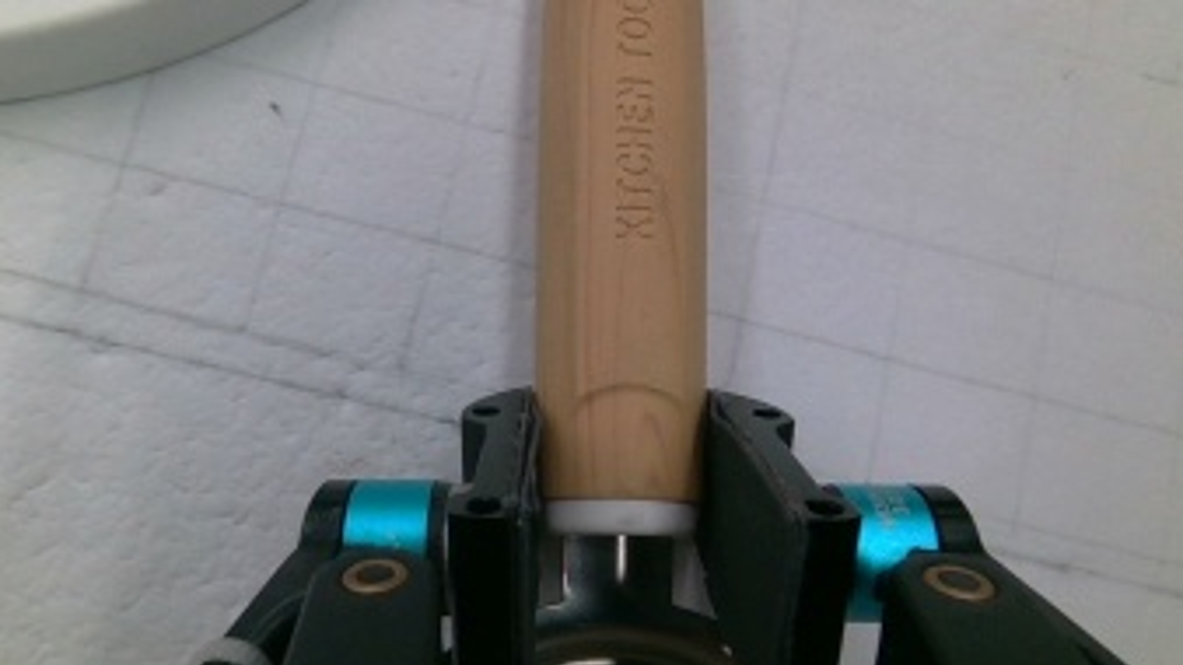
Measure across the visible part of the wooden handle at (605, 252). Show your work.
Actual span ≈ 1.8 cm
Opposite edges: (540, 252), (705, 252)
Apparent span = 705 - 540 = 165 px
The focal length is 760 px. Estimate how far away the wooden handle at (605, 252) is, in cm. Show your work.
Distance from the camera = focal length × actual span / apparent span = 760 × 1.8 / 165 = 8.3 cm
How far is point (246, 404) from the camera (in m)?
0.11
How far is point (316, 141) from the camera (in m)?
0.11
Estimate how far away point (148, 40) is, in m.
0.11
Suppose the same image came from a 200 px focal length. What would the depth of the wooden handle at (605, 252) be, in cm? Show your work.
Distance from the camera = focal length × actual span / apparent span = 200 × 1.8 / 165 = 2.2 cm
